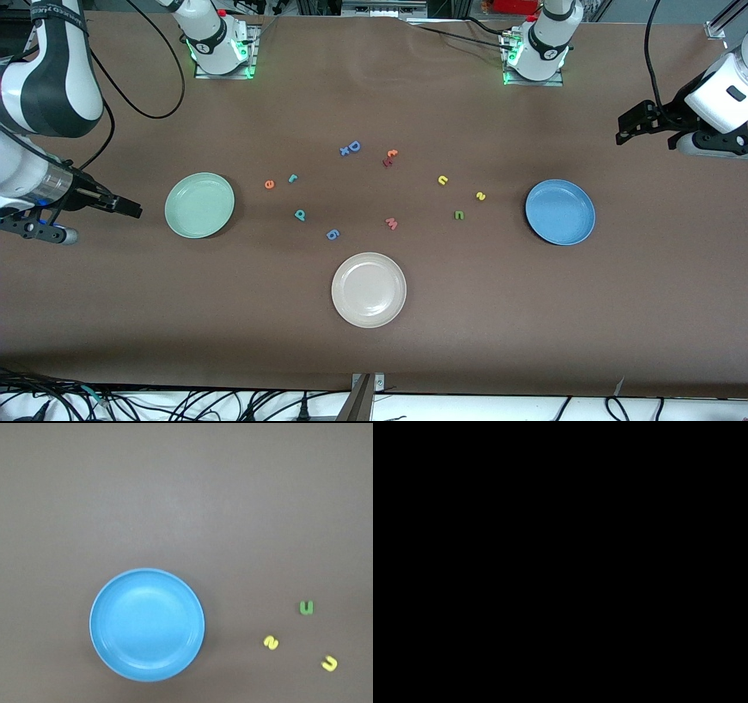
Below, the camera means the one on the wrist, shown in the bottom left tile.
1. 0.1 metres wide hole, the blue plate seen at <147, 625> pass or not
No.
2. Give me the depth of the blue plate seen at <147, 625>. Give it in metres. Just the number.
0.59
